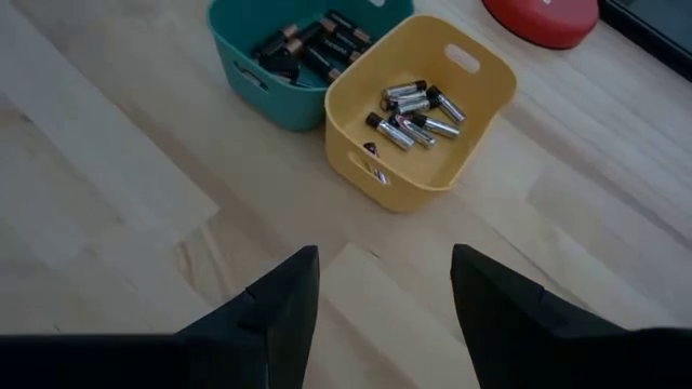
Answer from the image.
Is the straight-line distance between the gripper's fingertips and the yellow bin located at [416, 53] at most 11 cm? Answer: No.
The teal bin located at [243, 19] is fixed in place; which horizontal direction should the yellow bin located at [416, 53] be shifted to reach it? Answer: Left.
